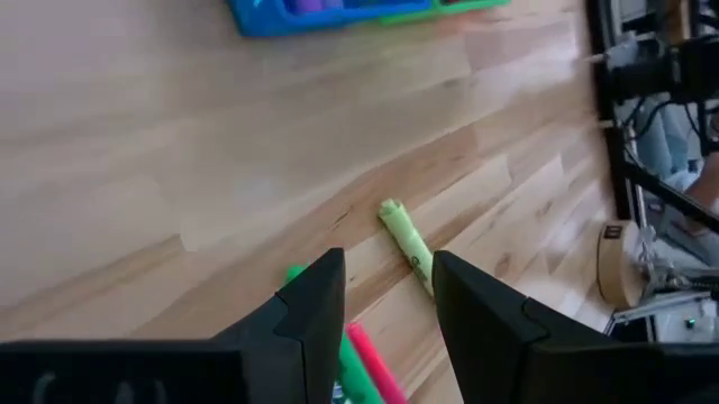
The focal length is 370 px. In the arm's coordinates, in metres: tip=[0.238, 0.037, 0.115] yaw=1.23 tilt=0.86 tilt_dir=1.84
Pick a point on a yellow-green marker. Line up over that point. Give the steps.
Yellow-green marker: at (407, 242)
Spot straight below the gripper: (229, 257)
Gap right in the picture ≈ 0.126 m
Gap up in the picture ≈ 0.007 m
Picture right, in the arm's axes = (cos(yaw), sin(yaw)) = (cos(1.23), sin(1.23)) = (0.334, 0.942)
Picture up, in the arm's axes = (-sin(yaw), cos(yaw)) = (-0.942, 0.334)
Move = gap right · picture right + gap up · picture up = 0.126 · (0.334, 0.942) + 0.007 · (-0.942, 0.334) = (0.035, 0.121) m
Goal = tip + move = (0.238, 0.037) + (0.035, 0.121) = (0.273, 0.158) m
Length of the move = √(0.035² + 0.121²) = 0.126 m
Lined up before the move (within 0.02 m)? 0.126 ≥ 0.02, so no
